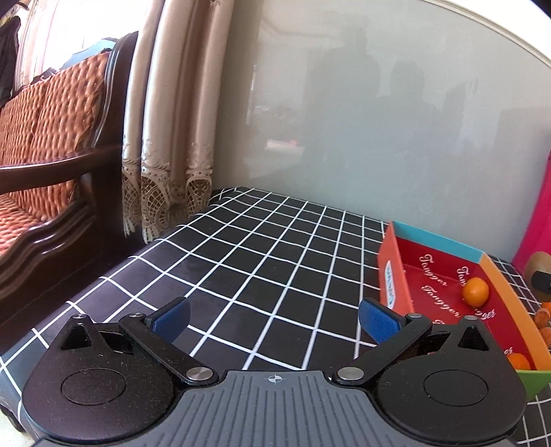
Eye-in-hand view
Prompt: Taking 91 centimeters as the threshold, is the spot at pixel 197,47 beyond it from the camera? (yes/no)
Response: no

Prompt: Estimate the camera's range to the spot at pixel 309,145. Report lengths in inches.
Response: Around 20.4 inches.

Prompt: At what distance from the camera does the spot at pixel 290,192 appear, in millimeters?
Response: 567 millimeters or so.

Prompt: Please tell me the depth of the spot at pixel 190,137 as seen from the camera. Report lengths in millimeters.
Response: Around 504 millimeters.

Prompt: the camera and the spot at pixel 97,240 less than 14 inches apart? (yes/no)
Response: no

